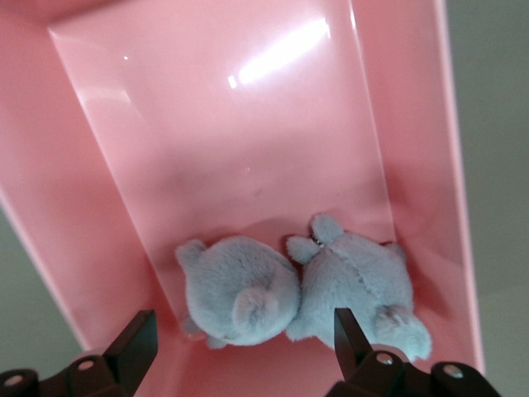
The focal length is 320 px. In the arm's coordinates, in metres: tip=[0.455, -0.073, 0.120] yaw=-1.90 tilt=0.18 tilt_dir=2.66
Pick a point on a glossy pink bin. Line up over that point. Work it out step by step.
Glossy pink bin: pixel (164, 123)
Spot straight below the gripper: (254, 241)
Gap right in the picture ≈ -0.071 m
Gap up in the picture ≈ 0.090 m
Picture right, in the arm's axes = (cos(yaw), sin(yaw)) = (cos(-1.90), sin(-1.90)) = (-0.323, -0.946)
Picture up, in the arm's axes = (-sin(yaw), cos(yaw)) = (0.946, -0.323)
Move = gap right × picture right + gap up × picture up = -0.071 × (-0.323, -0.946) + 0.090 × (0.946, -0.323) = (0.108, 0.038) m
Goal = tip + move = (0.455, -0.073) + (0.108, 0.038) = (0.563, -0.035) m
Distance to move = √(0.108² + 0.038²) = 0.114 m
Already lined up (within 0.02 m)? 0.114 ≥ 0.02, so no
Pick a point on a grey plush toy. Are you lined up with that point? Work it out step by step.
Grey plush toy: pixel (241, 283)
Spot straight below the gripper: (254, 241)
Gap right in the picture ≈ -0.008 m
Gap up in the picture ≈ -0.020 m
Picture right, in the arm's axes = (cos(yaw), sin(yaw)) = (cos(-1.90), sin(-1.90)) = (-0.323, -0.946)
Picture up, in the arm's axes = (-sin(yaw), cos(yaw)) = (0.946, -0.323)
Move = gap right × picture right + gap up × picture up = -0.008 × (-0.323, -0.946) + (-0.020) × (0.946, -0.323) = (-0.016, 0.014) m
Goal = tip + move = (0.455, -0.073) + (-0.016, 0.014) = (0.439, -0.059) m
Distance to move = √((-0.016)² + 0.014²) = 0.021 m
Lined up (within 0.02 m)? 0.021 ≥ 0.02, so no
